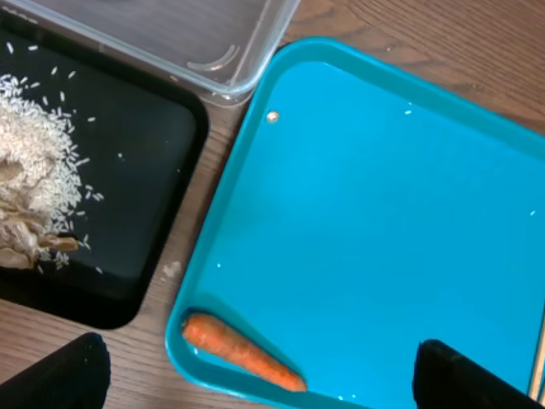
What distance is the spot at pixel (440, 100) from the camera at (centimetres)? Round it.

Looking through the camera, the spot at pixel (440, 100) is about 34 centimetres away.

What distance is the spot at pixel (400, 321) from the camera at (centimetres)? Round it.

Looking through the camera, the spot at pixel (400, 321) is about 38 centimetres away.

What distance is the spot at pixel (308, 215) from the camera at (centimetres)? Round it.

Looking through the camera, the spot at pixel (308, 215) is about 35 centimetres away.

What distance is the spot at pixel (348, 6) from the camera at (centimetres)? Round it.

Looking through the camera, the spot at pixel (348, 6) is about 33 centimetres away.

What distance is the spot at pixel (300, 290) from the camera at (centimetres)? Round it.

Looking through the camera, the spot at pixel (300, 290) is about 36 centimetres away.

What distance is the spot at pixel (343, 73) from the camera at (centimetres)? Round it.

Looking through the camera, the spot at pixel (343, 73) is about 33 centimetres away.

